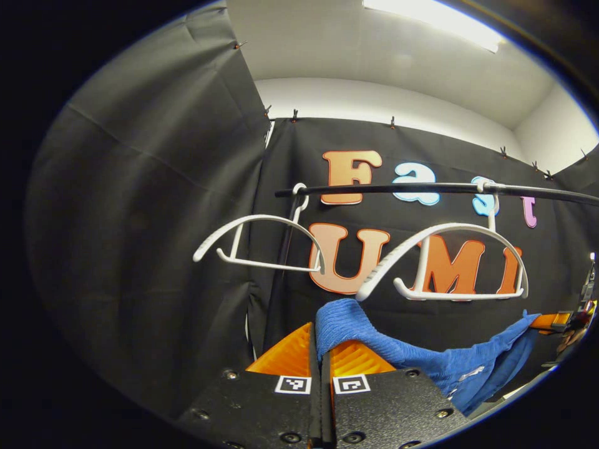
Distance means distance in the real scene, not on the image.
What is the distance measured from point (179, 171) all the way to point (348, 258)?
70.5 centimetres

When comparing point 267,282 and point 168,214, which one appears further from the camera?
point 267,282

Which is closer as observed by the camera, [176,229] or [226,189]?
[176,229]

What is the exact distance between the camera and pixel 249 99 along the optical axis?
72.4cm

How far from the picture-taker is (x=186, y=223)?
0.54 meters

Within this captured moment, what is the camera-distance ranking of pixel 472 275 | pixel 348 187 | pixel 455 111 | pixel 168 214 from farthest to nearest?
pixel 455 111 → pixel 472 275 → pixel 168 214 → pixel 348 187

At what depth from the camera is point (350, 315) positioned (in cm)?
13.0

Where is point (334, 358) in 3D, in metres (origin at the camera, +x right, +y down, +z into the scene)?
(0.017, 0.086, 0.087)

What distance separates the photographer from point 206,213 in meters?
0.64

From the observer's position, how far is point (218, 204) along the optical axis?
2.338 feet

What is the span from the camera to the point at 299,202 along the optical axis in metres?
0.43

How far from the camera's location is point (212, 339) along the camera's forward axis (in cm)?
65.7

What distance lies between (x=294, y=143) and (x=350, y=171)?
0.38 metres

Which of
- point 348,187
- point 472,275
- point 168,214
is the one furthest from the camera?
point 472,275

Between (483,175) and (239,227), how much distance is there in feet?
3.84

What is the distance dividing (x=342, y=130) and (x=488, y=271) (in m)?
1.11

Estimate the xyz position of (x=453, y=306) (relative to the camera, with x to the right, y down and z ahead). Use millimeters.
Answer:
(660, 411, 606)

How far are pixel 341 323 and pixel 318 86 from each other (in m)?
2.36

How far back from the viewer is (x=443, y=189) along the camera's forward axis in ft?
0.79

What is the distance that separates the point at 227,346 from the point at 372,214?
966 mm

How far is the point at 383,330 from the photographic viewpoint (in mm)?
676

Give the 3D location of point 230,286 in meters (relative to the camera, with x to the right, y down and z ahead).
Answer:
(-0.309, 0.307, 0.806)

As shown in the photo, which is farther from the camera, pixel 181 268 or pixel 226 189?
pixel 226 189
